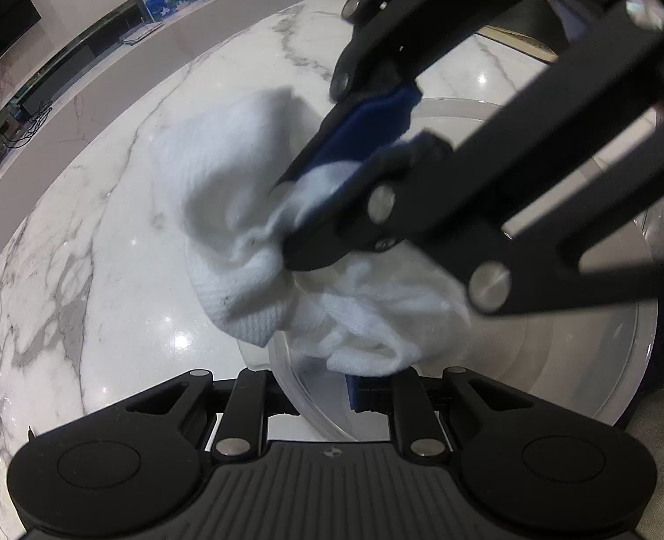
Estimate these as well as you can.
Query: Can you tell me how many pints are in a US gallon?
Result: There are eight pints in a US gallon.
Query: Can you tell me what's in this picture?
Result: A black gripper is holding a bunched-up white cloth against a clear, round dish on a shiny white marble-patterned surface with grey veins.
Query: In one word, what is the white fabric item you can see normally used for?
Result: Wiping
Query: I'm trying to tell which is farther from the camera, the surface at (206, 200) or the surface at (572, 366).
Result: the surface at (572, 366)
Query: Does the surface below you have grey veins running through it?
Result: Yes, it does.
Query: Ranking the marble counter seen at (103, 225) and the bunched white cloth seen at (236, 225) by distance from the camera, which comes out farther?
Result: The marble counter lies farther out.
